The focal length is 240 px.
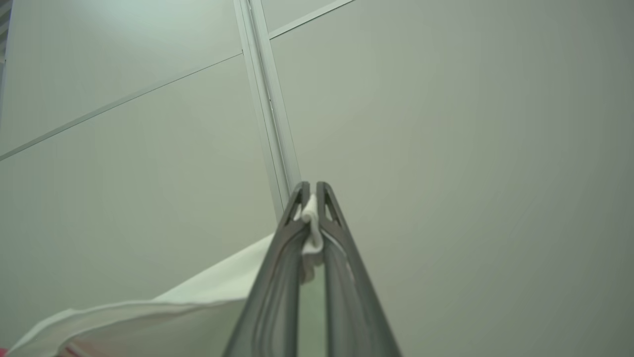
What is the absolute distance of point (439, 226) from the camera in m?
0.437

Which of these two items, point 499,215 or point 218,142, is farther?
point 218,142

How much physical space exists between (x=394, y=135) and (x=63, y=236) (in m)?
0.893

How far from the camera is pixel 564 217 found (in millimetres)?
385

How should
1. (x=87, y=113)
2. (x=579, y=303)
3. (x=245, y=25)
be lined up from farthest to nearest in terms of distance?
(x=87, y=113), (x=245, y=25), (x=579, y=303)

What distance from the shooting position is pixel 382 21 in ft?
1.631

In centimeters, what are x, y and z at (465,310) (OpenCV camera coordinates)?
(26.0, 23.3, 41.2)

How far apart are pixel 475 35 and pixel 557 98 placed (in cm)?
18.0

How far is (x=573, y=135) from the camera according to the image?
15.31 inches

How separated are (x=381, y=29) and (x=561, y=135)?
0.380m

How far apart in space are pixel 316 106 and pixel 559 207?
0.472 m

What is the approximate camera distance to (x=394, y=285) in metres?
0.448

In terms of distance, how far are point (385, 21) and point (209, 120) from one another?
17.64 inches

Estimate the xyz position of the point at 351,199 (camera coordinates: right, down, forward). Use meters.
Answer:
(0.072, 0.045, 0.484)

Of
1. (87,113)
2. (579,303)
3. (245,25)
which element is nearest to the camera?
(579,303)

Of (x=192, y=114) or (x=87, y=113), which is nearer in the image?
(x=192, y=114)

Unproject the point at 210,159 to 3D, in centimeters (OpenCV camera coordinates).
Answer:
(-24.9, -4.0, 57.4)

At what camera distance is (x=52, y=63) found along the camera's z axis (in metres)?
0.689

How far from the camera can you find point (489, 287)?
1.332ft

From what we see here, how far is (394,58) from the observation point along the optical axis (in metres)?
0.484

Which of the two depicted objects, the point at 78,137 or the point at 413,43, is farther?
the point at 78,137

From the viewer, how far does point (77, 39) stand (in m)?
0.684

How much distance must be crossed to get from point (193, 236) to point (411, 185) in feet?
1.607
